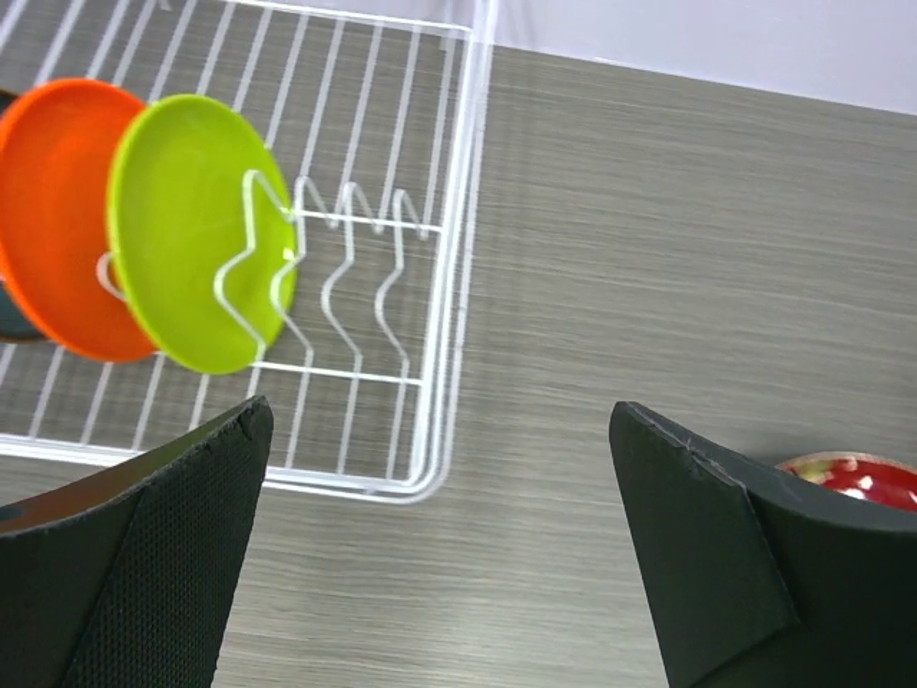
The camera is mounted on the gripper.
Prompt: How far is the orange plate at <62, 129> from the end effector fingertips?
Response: 268 millimeters

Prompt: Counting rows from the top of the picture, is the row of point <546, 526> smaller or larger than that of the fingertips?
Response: larger

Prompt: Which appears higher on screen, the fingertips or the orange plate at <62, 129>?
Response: the orange plate at <62, 129>

